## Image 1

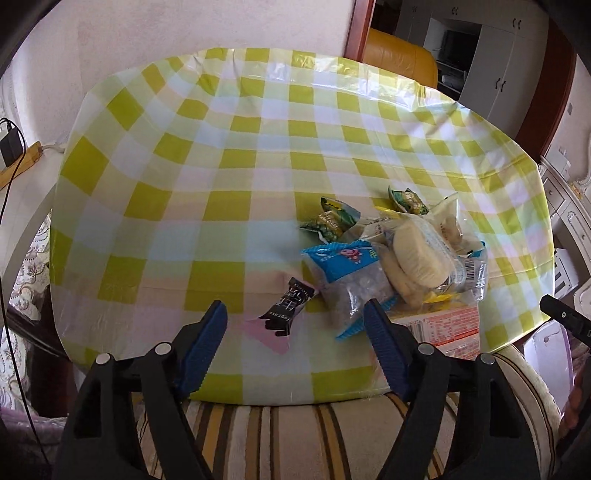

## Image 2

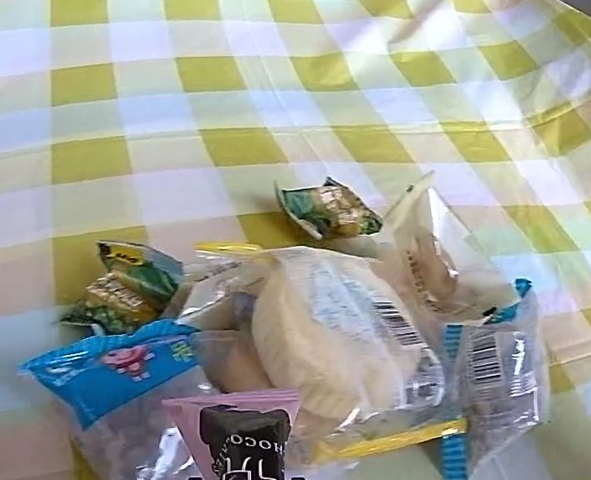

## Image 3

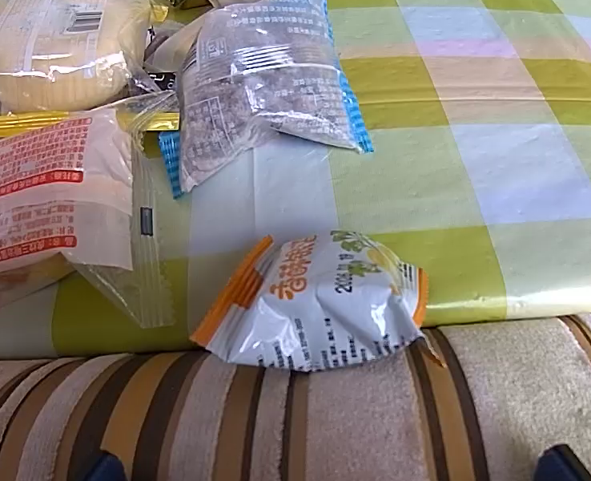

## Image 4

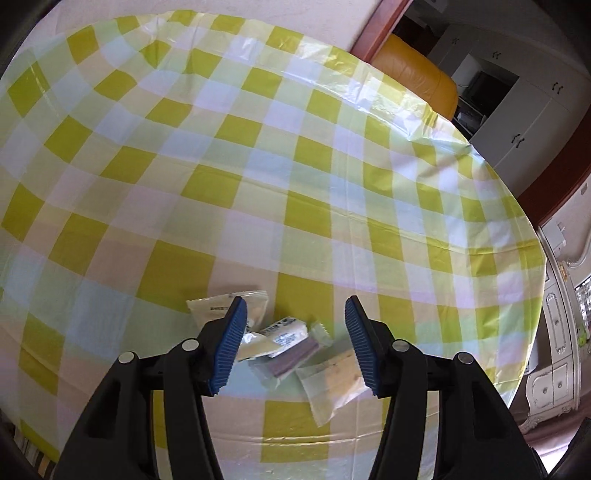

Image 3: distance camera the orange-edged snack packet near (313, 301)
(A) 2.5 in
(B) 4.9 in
B
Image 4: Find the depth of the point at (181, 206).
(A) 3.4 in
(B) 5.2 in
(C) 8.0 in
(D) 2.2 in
C
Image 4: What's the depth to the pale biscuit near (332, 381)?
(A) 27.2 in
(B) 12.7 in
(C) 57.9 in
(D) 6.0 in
D
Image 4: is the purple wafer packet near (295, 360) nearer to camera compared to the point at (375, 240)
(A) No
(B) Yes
B
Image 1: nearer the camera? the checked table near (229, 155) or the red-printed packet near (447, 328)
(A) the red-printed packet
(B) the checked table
A
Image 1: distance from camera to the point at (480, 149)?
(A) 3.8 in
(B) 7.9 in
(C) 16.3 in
C
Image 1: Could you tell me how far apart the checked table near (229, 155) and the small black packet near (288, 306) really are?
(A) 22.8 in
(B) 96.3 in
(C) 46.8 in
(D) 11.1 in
D
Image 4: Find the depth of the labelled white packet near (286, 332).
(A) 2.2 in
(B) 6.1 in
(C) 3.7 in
B
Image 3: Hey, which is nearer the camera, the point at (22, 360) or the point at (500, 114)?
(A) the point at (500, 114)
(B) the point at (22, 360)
B
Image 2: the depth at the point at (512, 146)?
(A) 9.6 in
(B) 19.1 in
B
